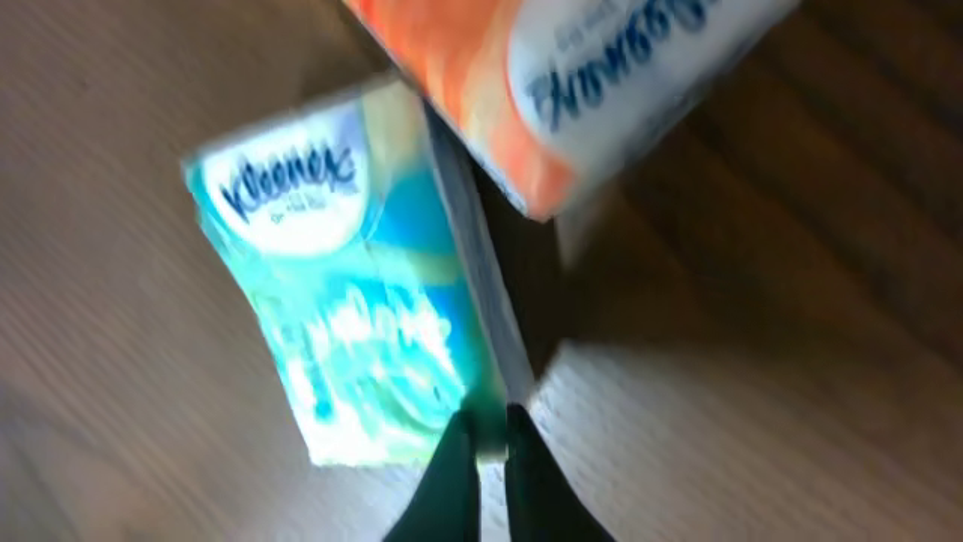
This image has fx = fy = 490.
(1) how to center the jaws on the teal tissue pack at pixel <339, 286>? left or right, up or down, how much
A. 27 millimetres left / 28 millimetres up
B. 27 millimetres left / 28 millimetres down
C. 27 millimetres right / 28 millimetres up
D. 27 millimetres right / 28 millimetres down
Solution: A.
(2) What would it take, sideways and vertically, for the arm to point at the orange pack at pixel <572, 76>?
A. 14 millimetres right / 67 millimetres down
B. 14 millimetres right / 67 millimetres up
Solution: B.
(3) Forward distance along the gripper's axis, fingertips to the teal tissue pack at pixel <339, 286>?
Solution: 14 millimetres
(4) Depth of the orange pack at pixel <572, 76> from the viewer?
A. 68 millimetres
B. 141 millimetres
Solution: A.
